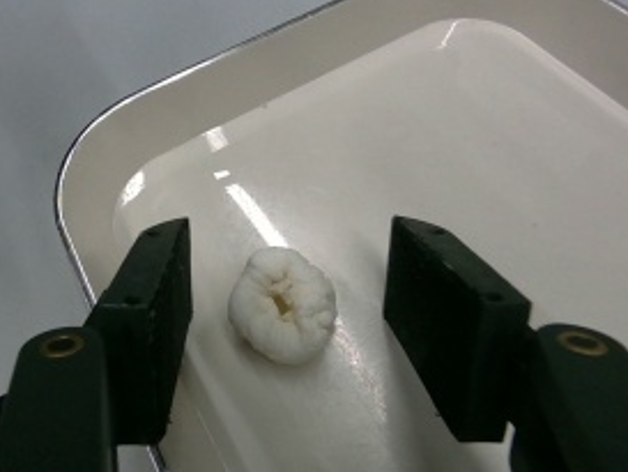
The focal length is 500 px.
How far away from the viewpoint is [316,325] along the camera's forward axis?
0.333ft

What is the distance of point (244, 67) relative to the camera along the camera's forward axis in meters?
0.134

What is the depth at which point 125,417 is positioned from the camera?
0.066m

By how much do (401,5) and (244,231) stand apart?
8.4 centimetres

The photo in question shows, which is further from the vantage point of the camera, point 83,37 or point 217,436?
point 83,37

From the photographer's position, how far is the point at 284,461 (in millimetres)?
98

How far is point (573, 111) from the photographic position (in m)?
0.143

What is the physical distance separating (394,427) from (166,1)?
156mm

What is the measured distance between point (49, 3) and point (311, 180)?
127 mm

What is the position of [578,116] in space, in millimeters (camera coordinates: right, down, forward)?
(70, -32, 142)

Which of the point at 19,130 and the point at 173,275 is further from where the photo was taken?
the point at 19,130

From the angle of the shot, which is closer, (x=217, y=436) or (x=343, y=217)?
(x=217, y=436)

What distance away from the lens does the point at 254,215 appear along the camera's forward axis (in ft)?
0.412

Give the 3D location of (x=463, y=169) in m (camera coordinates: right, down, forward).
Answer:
(0.038, -0.017, 0.133)

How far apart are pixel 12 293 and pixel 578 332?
0.118 metres

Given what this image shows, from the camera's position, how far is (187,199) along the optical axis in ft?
0.420

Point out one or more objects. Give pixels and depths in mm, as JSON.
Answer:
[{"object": "tray floor", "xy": [472, 95], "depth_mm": 146}]

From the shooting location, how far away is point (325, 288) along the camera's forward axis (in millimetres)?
106
